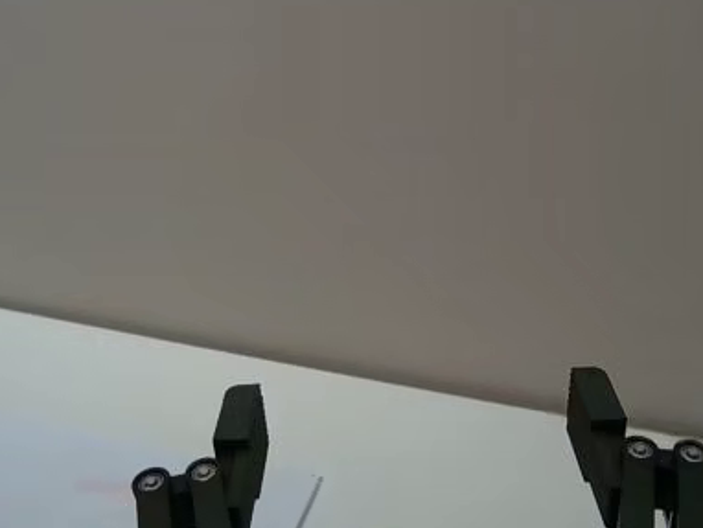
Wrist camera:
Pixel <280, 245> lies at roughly 447 millimetres from the camera.
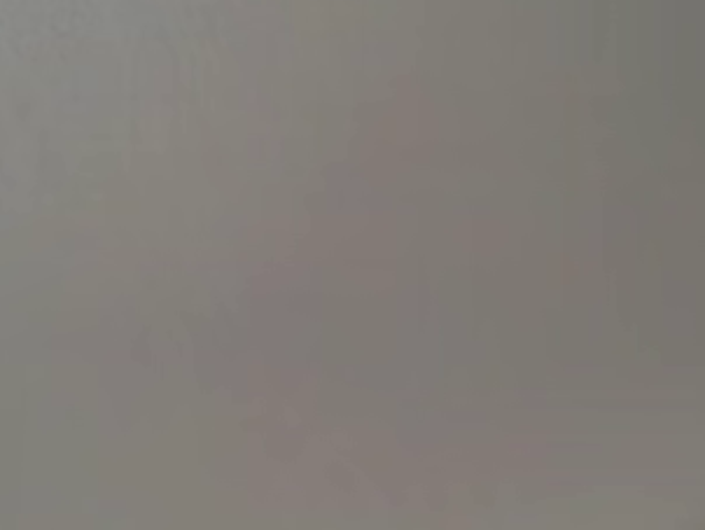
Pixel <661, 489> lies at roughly 431 millimetres from the camera.
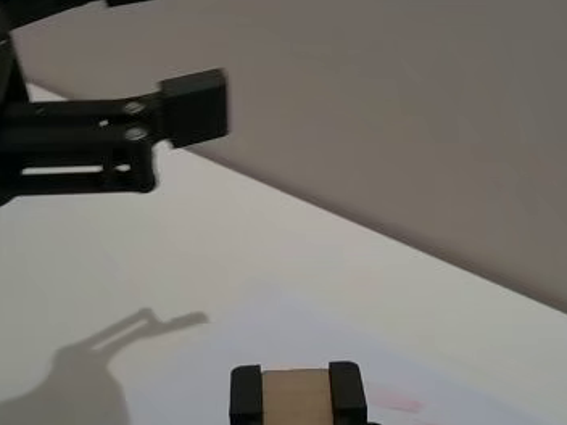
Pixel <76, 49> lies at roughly 564 millimetres from the camera.
